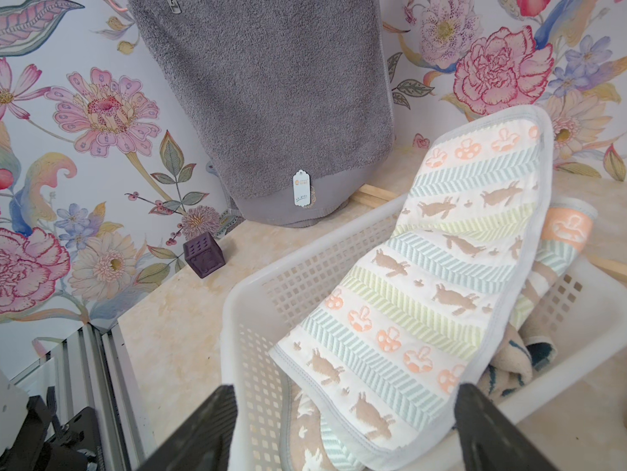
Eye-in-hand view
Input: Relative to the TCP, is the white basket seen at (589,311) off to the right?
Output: Yes.
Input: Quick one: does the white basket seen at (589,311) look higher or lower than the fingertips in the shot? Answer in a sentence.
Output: The white basket seen at (589,311) is higher in the shot.
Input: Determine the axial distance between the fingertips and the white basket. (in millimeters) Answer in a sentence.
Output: The along-axis distance from the fingertips to the white basket works out to 140 mm.
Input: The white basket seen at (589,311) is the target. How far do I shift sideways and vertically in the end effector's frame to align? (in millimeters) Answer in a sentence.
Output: To line the gripper up with the white basket seen at (589,311) in its own frame, it should move 216 mm to the right and 75 mm down.
